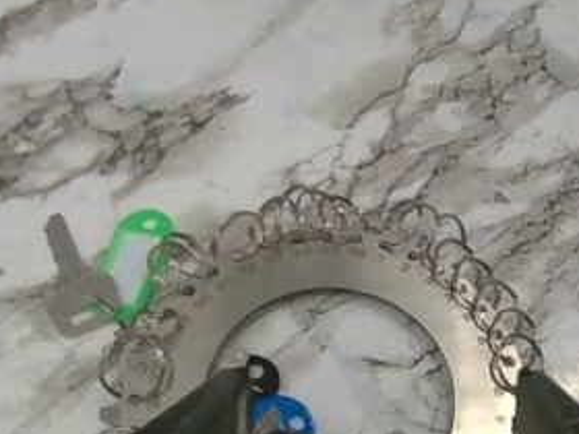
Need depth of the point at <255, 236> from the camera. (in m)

0.323

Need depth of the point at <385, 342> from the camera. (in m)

0.296

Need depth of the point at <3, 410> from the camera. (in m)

0.287

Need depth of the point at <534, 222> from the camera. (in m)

0.323

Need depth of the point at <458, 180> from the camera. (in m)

0.335

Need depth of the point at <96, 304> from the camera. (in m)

0.308

